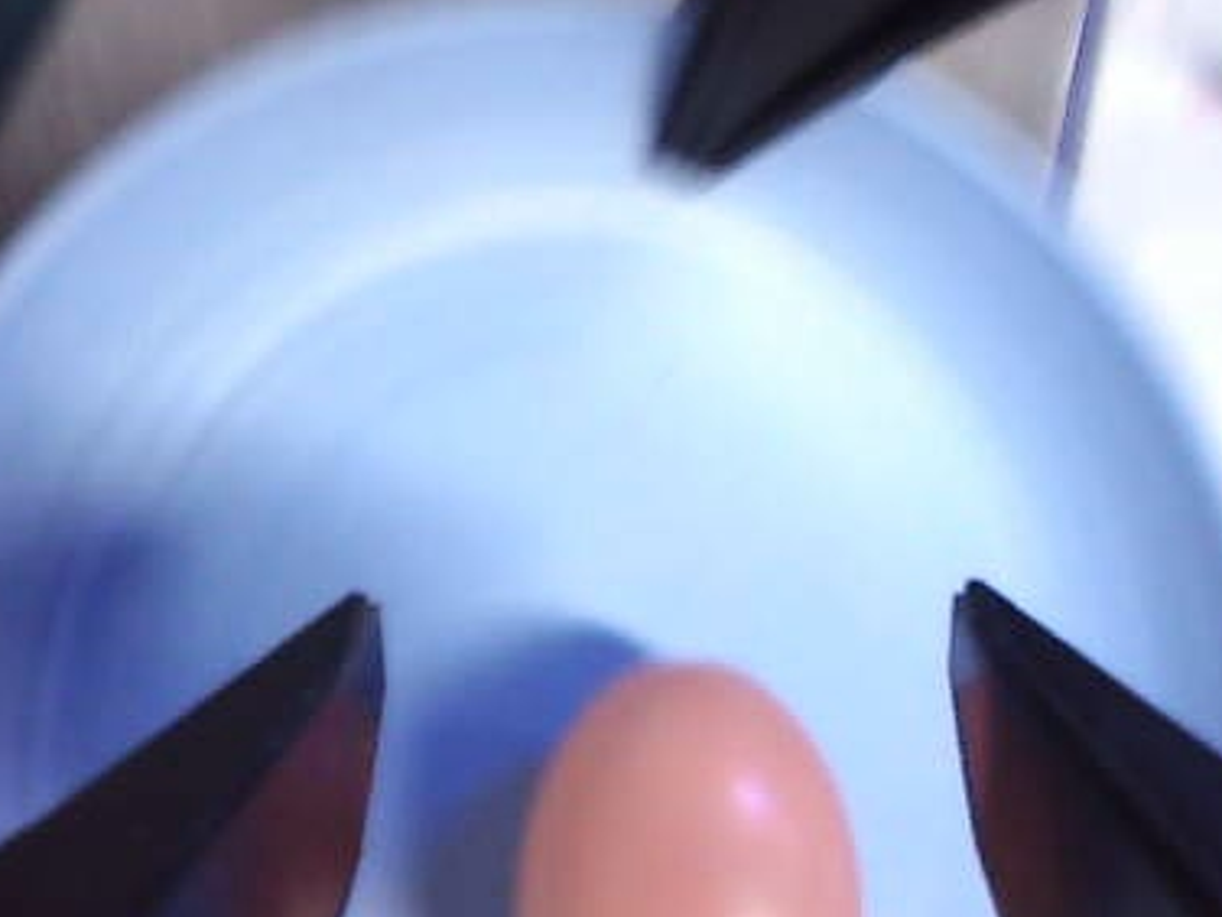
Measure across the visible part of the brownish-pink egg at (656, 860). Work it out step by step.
True size ≈ 3.8 cm
Edges: (521, 860), (853, 860)
Size in the image = 853 - 521 = 332 px
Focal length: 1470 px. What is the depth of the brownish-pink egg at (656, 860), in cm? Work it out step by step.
Distance from the camera = focal length × true size / size in the image = 1470 × 3.8 / 332 = 16.8 cm
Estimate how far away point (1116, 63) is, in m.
0.378
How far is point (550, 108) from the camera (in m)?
0.211
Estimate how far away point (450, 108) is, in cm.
20.4
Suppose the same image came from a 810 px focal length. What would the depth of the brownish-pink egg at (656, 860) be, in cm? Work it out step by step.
Distance from the camera = focal length × true size / size in the image = 810 × 3.8 / 332 = 9.3 cm
